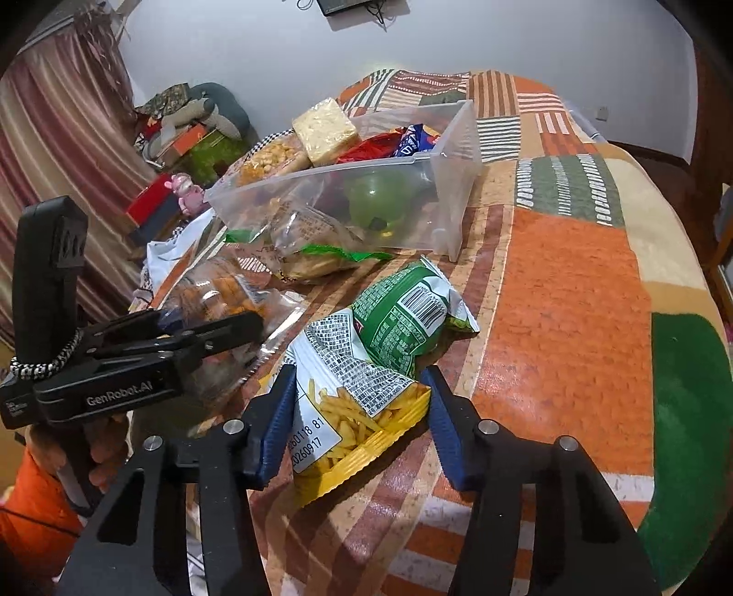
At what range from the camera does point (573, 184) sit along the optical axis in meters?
0.171

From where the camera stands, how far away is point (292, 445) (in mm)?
96

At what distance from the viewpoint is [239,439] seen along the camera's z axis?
2.73 inches

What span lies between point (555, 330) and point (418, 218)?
10.5 centimetres

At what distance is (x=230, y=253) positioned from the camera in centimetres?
30.6

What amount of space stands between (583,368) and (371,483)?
10.8 centimetres

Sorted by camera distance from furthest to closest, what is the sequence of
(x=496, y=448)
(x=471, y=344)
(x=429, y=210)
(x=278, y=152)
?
(x=278, y=152) > (x=429, y=210) > (x=471, y=344) > (x=496, y=448)

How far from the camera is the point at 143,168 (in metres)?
1.258

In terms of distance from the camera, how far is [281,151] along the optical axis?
0.913 ft

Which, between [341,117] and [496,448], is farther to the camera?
[341,117]

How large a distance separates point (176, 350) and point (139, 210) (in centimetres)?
115.1

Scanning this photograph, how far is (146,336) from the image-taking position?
157mm

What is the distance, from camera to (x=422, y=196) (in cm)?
15.4

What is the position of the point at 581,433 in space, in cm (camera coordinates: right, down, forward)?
(9.3, 5.4, 8.1)

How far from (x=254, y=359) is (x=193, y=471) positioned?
0.096 metres

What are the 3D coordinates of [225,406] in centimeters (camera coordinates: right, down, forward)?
(-7.4, 5.7, 13.9)

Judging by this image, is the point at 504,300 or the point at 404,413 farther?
the point at 504,300

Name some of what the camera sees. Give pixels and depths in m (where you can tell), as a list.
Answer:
- curtain (60,138)
- green snack packet (408,317): 0.122 m
